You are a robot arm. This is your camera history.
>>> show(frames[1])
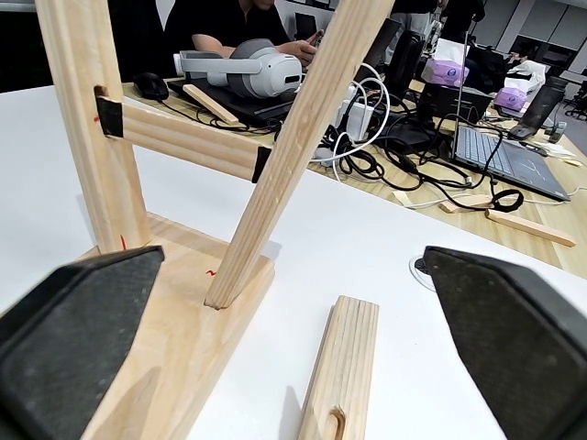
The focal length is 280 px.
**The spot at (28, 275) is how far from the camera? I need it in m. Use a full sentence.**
The spot at (28, 275) sits 0.224 metres from the camera.

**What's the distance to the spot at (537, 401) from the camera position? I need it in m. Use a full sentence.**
From the viewpoint of this photo, the spot at (537, 401) is 0.051 metres away.

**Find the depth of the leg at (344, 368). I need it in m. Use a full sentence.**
In this image, the depth of the leg at (344, 368) is roughly 0.190 metres.

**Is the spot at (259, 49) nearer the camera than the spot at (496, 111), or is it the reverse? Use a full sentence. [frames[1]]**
Of the spot at (259, 49) and the spot at (496, 111), the shallower in depth is the spot at (259, 49).

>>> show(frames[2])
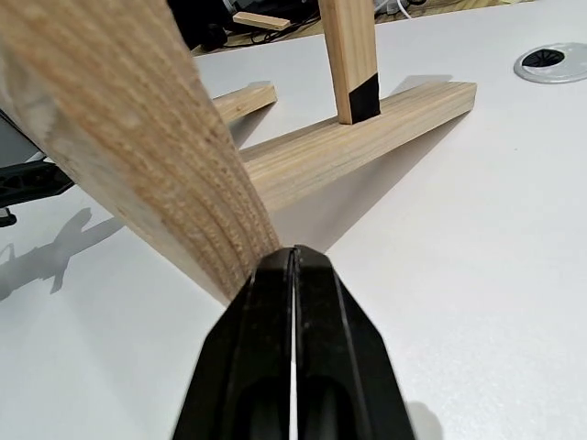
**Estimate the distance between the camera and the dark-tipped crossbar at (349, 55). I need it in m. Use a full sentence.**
In camera coordinates, the dark-tipped crossbar at (349, 55) has a depth of 0.145 metres.

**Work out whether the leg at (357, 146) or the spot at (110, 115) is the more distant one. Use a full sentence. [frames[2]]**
Looking at the leg at (357, 146) and the spot at (110, 115), the one further back is the leg at (357, 146).

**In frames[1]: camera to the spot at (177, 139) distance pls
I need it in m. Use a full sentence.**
The spot at (177, 139) lies at roughly 0.174 metres from the camera.

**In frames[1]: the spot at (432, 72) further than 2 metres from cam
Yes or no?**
no

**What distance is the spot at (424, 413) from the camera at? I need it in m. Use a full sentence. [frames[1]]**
The range from the camera to the spot at (424, 413) is 0.195 metres.

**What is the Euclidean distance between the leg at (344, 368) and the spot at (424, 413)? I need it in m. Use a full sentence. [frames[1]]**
distance from the leg at (344, 368) to the spot at (424, 413) is roughly 0.067 metres

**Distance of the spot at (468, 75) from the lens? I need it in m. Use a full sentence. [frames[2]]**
The spot at (468, 75) appears at a camera distance of 0.236 metres.

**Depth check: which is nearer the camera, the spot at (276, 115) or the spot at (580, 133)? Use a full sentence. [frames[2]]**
From the camera's viewpoint, the closer of the spot at (276, 115) and the spot at (580, 133) is the spot at (580, 133).

